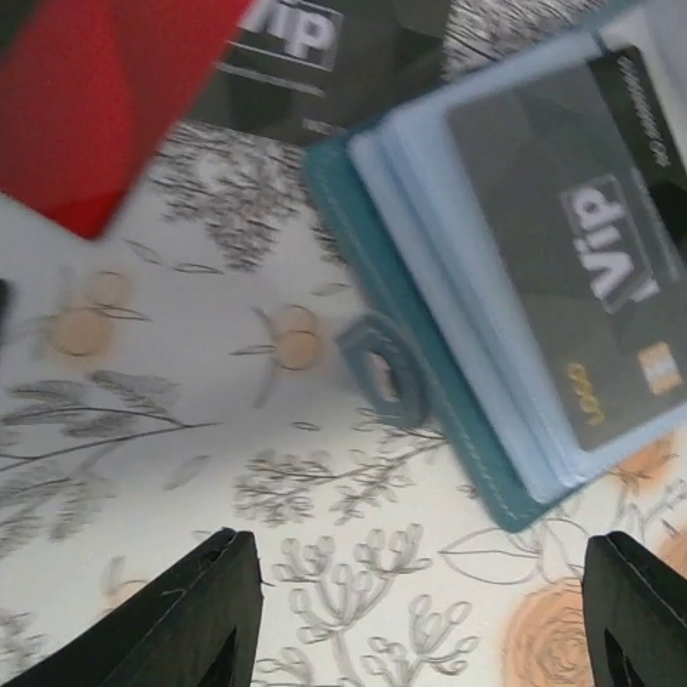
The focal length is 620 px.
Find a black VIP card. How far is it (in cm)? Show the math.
Pixel: (564, 142)
Edge pixels: (540, 79), (670, 408)
Apparent size = √((670 − 540)² + (408 − 79)²) = 354 px
Actual size ≈ 8.4 cm
Distance = focal length × actual size / apparent size = 620 × 8.4 / 354 = 14.7 cm
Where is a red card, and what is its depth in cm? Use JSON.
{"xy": [42, 89], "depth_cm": 13.5}
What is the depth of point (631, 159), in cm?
14.9
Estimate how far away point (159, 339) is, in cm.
13.9
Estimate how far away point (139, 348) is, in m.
0.138
